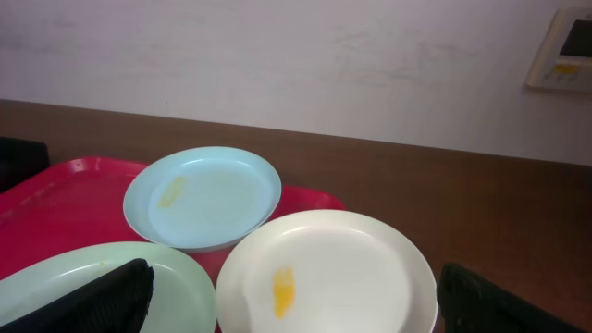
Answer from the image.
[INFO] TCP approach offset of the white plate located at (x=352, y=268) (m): 0.15
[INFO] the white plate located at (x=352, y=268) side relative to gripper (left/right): right
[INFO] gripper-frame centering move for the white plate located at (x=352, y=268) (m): right: 0.06, then down: 0.14
